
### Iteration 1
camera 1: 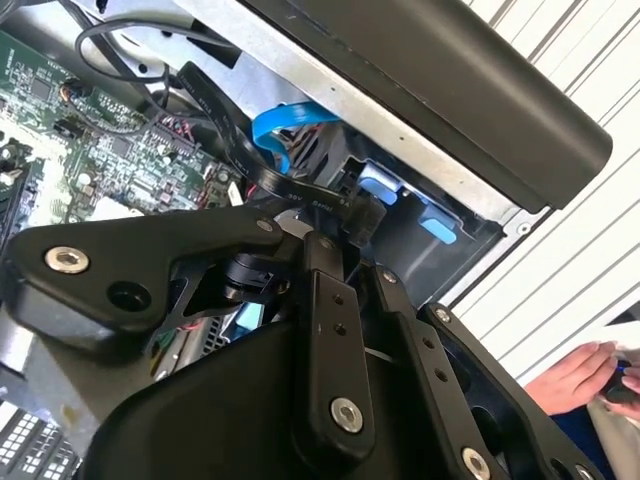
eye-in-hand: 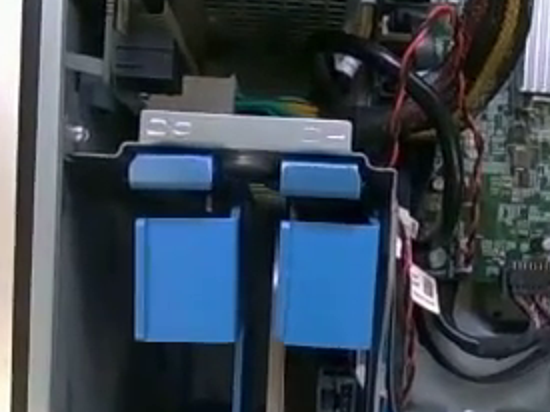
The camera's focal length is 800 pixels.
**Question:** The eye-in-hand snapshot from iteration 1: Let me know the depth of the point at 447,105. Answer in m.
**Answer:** 0.237 meters

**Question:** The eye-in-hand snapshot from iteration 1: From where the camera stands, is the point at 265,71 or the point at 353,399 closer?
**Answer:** The point at 353,399


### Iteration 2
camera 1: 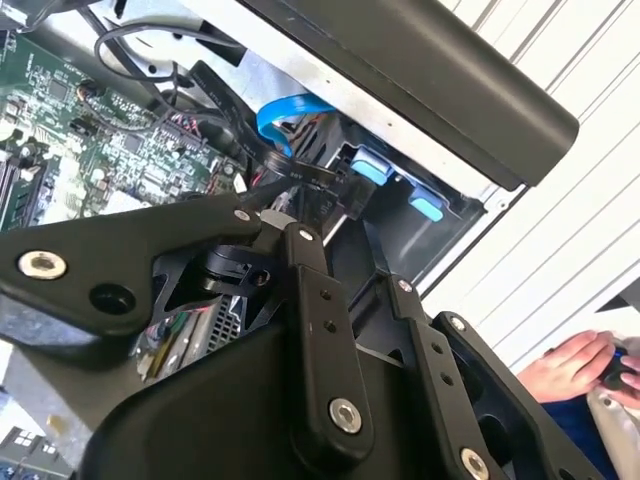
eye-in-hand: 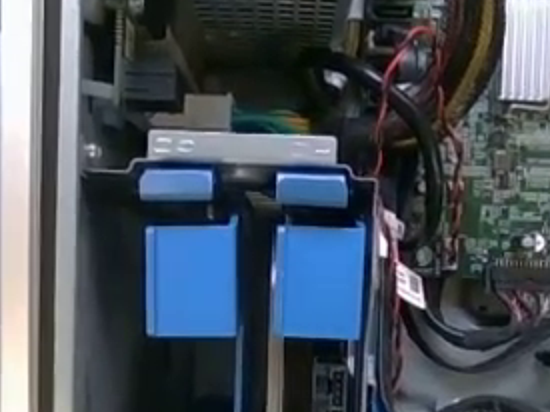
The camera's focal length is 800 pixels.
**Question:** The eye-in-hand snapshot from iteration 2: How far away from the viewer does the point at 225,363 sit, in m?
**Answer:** 0.318 meters

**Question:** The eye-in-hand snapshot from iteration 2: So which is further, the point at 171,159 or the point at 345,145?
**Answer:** The point at 345,145

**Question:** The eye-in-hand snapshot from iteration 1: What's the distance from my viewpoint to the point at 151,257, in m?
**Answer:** 0.166 meters

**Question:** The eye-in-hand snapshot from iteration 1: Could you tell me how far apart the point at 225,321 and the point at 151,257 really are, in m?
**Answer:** 0.020 meters

